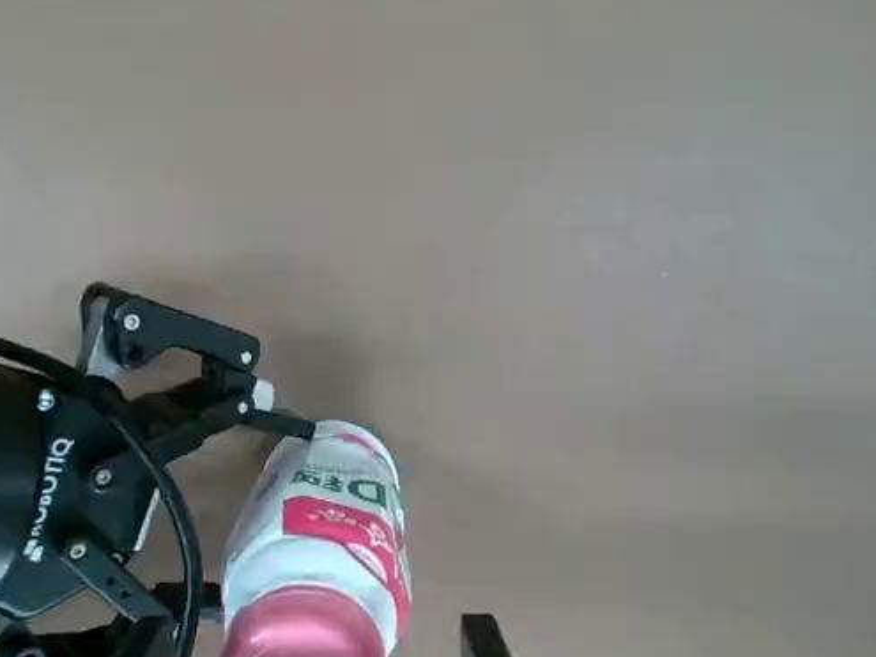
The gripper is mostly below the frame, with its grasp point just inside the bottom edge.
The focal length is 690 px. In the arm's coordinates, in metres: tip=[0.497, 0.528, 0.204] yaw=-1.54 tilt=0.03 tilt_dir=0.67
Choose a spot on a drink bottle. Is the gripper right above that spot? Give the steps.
Drink bottle: at (324, 521)
Where the gripper would land: (322, 634)
Offset right in the picture ≈ -0.002 m
Offset up in the picture ≈ 0.016 m
Picture right, in the arm's axes = (cos(yaw), sin(yaw)) = (cos(-1.54), sin(-1.54)) = (0.031, -1.000)
Picture up, in the arm's axes = (-sin(yaw), cos(yaw)) = (1.000, 0.031)
Move = offset right × picture right + offset up × picture up = -0.002 × (0.031, -1.000) + 0.016 × (1.000, 0.031) = (0.016, 0.002) m
Goal = tip + move = (0.497, 0.528) + (0.016, 0.002) = (0.513, 0.530) m
Distance to move = √(0.016² + 0.002²) = 0.016 m
Lined up (within 0.02 m)? 0.016 < 0.02, so yes
